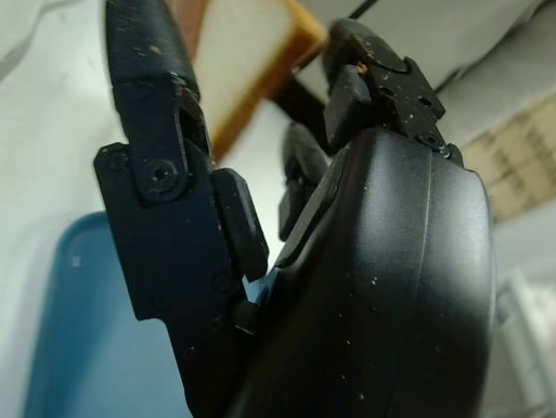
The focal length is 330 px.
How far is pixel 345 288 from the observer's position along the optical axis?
6.3 cm

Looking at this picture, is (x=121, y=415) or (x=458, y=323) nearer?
(x=458, y=323)

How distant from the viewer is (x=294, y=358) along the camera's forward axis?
62 mm

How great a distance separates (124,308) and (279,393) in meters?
0.156

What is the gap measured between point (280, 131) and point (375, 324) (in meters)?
0.423

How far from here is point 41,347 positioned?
14.7 cm

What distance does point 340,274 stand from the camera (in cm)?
6.4

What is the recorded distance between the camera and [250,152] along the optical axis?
382mm

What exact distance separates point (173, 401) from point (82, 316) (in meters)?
0.070

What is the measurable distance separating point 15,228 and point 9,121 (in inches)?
2.85

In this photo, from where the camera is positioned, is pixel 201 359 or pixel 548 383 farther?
pixel 548 383

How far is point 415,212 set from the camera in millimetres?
73

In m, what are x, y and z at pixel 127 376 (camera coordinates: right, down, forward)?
(-0.080, 0.089, 0.171)

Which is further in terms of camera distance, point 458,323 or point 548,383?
point 548,383

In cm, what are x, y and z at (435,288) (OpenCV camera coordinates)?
(3.1, 1.6, 6.6)

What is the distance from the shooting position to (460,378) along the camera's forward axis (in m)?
0.062

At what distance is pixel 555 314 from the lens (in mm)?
1619
